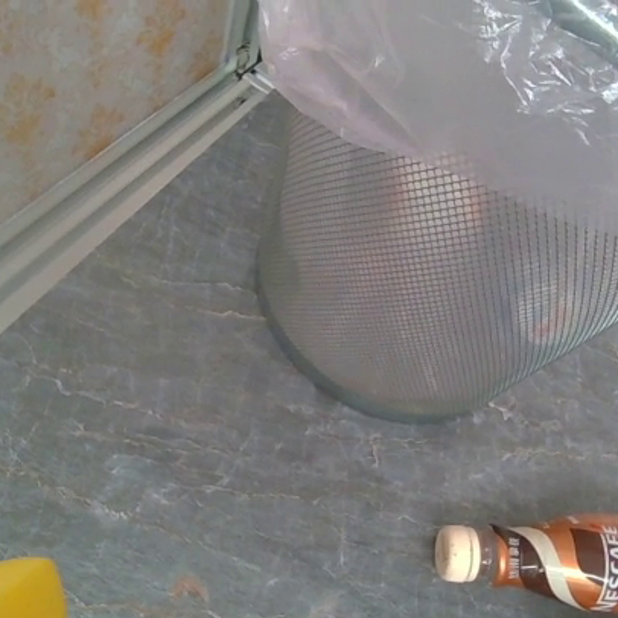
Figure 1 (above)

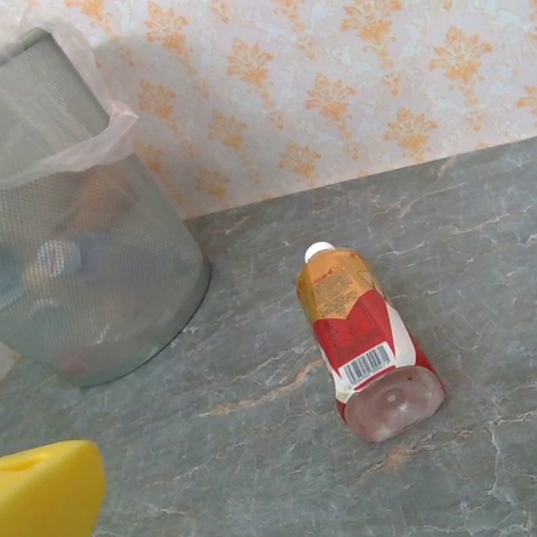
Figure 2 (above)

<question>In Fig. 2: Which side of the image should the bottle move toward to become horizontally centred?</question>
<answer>left</answer>
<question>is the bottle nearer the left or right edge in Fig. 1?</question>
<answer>right</answer>
